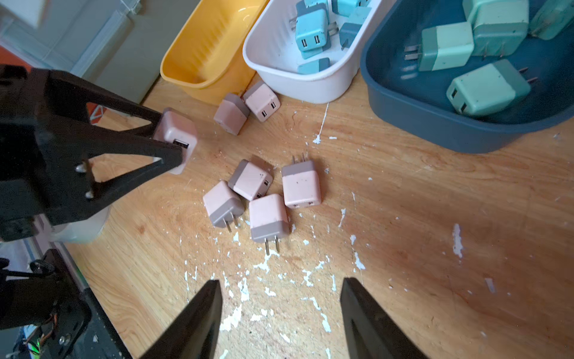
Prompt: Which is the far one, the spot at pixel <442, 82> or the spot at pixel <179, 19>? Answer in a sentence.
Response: Seen from the camera, of the spot at pixel <442, 82> and the spot at pixel <179, 19> the further one is the spot at pixel <179, 19>.

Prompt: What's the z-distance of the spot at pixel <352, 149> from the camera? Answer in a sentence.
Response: The camera sees the spot at pixel <352, 149> at a depth of 0.251 metres.

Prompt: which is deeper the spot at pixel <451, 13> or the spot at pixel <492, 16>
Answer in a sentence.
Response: From the camera's viewpoint, the farther of the spot at pixel <451, 13> and the spot at pixel <492, 16> is the spot at pixel <451, 13>.

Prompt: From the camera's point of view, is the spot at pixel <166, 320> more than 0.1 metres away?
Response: Yes.

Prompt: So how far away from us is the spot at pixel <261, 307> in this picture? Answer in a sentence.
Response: The depth of the spot at pixel <261, 307> is 0.226 metres.

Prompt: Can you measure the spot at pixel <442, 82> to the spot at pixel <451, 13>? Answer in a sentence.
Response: The real-world distance between the spot at pixel <442, 82> and the spot at pixel <451, 13> is approximately 0.102 metres.

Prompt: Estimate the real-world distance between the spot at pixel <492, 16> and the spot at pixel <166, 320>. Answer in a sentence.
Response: A string stretched from the spot at pixel <492, 16> to the spot at pixel <166, 320> would measure 0.502 metres.

